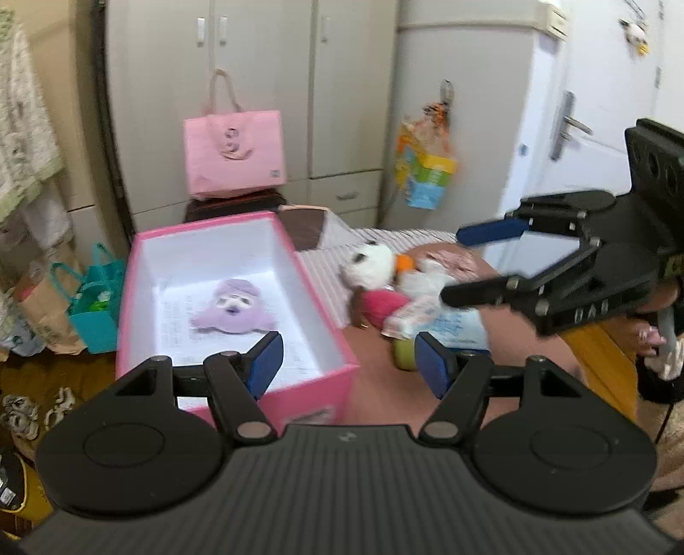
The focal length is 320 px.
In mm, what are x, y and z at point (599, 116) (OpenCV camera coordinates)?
(848, -491, 721)

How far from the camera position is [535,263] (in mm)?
1028

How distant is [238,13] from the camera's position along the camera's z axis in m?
0.733

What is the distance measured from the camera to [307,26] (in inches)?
33.76

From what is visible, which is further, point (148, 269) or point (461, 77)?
point (461, 77)

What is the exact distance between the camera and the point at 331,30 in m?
0.903

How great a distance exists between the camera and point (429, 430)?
60 mm

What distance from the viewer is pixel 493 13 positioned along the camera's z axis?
612mm

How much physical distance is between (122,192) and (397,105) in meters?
1.127

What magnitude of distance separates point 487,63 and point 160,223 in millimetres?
1194

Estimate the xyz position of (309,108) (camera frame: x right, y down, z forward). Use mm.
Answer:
(-128, -559, 1049)

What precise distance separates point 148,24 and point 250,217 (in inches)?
32.50

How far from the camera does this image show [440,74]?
0.907 metres

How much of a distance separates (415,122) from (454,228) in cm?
39.2

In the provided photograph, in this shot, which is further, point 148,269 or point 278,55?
point 278,55

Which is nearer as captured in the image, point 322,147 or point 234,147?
point 234,147

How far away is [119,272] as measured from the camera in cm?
91.1

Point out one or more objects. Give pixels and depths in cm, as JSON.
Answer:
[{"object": "pink box", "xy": [141, 299], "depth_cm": 33.7}]
